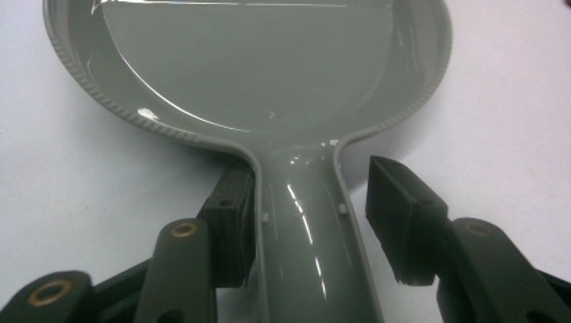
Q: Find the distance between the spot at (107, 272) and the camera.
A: ~0.106m.
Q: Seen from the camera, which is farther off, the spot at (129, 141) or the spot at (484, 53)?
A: The spot at (484, 53).
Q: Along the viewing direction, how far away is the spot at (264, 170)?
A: ~0.093m.
